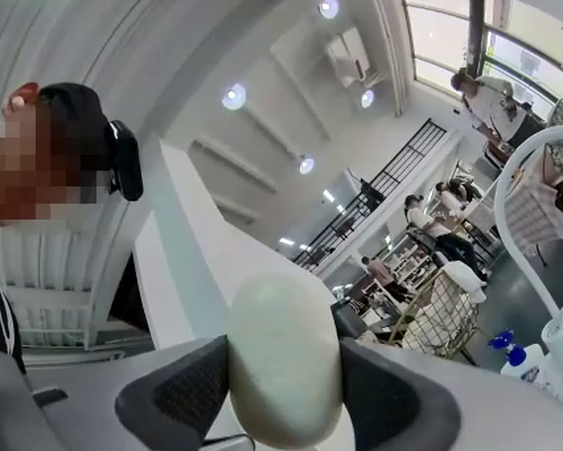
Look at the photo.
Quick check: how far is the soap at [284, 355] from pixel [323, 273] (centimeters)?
606.0 centimeters or so.
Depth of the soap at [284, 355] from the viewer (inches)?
2.9 inches from the camera.
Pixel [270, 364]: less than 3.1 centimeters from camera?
Nope.
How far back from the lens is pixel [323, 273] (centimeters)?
The depth is 583.8 centimeters.
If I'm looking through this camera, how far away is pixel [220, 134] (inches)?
173.4 inches, roughly.
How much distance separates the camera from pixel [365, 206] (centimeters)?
567.0 centimeters from the camera.
